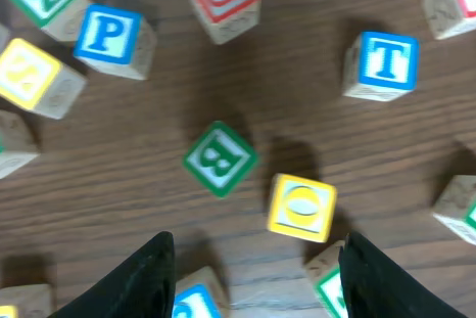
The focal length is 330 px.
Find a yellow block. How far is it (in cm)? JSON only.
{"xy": [304, 224], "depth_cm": 16.8}
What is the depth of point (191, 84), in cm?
20.5
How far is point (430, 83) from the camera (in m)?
0.209
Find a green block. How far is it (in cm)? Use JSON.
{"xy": [220, 160], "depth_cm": 17.0}
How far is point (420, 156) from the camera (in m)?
0.204
